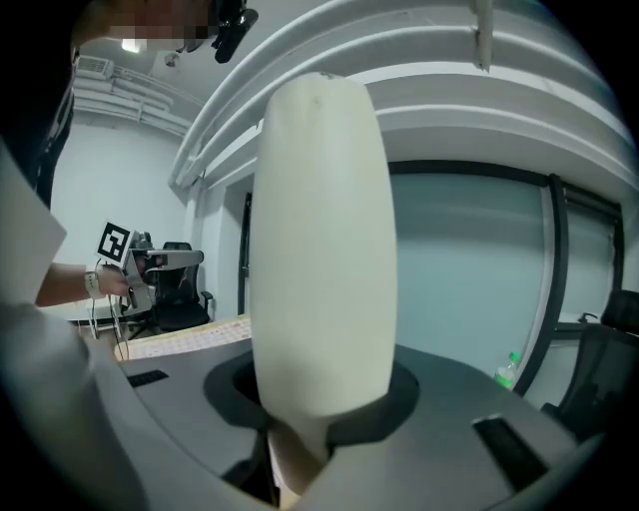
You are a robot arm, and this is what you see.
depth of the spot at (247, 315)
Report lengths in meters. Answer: 0.853
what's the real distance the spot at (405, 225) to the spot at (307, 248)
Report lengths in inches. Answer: 37.3
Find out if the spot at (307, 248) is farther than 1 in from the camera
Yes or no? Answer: Yes.
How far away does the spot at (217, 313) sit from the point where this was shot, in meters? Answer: 1.433
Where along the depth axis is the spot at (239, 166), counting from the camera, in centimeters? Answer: 127.0
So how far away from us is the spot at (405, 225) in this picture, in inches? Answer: 31.9
